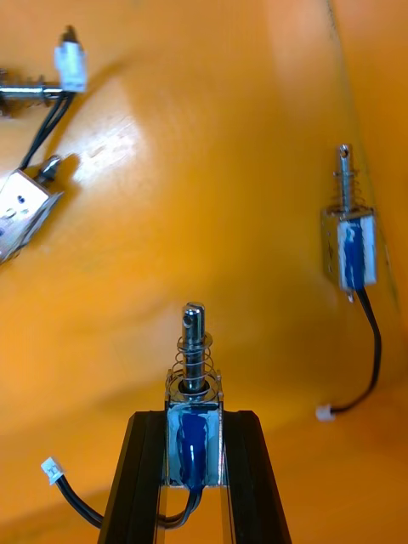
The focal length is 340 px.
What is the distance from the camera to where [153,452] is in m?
0.085

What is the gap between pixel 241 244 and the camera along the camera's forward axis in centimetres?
13.5

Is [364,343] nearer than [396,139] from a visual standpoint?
No

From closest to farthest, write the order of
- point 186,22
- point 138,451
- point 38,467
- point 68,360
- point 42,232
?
point 138,451 < point 186,22 < point 42,232 < point 68,360 < point 38,467

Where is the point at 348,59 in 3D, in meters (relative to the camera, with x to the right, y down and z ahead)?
(0.053, -0.071, 0.114)

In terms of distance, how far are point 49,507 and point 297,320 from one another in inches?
6.59

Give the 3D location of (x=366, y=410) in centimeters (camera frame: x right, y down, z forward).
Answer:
(8.2, 7.1, 15.9)

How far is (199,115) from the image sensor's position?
0.388 feet

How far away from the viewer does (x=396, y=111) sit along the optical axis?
0.121m

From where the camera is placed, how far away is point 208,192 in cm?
12.8

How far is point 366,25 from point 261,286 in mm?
100

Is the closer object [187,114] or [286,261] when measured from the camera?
[187,114]

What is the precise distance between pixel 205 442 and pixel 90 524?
12.6 centimetres

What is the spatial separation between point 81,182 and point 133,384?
0.093 m

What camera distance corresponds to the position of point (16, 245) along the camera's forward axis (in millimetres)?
118

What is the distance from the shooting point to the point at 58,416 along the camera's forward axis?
160 millimetres

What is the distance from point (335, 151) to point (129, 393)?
13.7 centimetres

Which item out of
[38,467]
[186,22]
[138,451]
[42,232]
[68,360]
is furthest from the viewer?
[38,467]

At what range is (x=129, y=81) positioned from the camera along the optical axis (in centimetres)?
11.4

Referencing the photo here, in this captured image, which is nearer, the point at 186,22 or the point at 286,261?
the point at 186,22

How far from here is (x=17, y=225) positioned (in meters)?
0.113

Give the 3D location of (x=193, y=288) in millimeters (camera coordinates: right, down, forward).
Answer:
(-1, 10, 141)

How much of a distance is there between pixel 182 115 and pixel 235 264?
6.1cm
